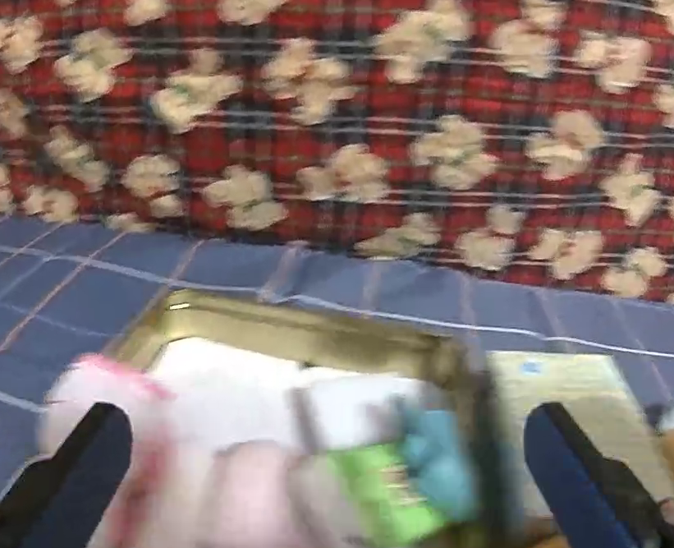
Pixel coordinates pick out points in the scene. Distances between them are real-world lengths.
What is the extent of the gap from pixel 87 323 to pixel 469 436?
0.949 feet

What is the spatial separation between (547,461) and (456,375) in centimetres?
19.3

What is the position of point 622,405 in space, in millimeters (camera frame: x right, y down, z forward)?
(168, 77, 253)

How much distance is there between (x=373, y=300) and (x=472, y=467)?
233 millimetres

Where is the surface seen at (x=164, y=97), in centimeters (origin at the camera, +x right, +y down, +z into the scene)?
(-15.6, -16.0, 41.6)

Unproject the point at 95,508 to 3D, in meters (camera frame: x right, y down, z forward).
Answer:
(-0.048, 0.048, 0.085)

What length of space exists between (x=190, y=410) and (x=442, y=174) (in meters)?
0.300

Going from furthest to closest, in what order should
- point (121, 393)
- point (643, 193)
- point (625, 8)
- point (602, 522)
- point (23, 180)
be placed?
point (23, 180)
point (643, 193)
point (625, 8)
point (121, 393)
point (602, 522)

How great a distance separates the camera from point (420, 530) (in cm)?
19.0

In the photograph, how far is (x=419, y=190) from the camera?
0.455 metres

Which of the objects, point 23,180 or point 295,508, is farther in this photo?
point 23,180

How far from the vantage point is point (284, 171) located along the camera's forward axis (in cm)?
45.2

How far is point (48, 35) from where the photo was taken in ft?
1.262

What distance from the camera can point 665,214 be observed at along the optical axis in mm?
457

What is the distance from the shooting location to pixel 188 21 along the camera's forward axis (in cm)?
37.8

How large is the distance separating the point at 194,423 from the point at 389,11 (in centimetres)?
33.9

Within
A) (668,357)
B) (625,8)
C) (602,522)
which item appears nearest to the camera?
(602,522)

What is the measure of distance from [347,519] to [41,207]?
0.515 meters

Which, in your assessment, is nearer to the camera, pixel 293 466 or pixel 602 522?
pixel 602 522

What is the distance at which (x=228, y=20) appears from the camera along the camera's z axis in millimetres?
377

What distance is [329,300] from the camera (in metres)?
0.427

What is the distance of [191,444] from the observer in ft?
0.755

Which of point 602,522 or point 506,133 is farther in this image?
point 506,133
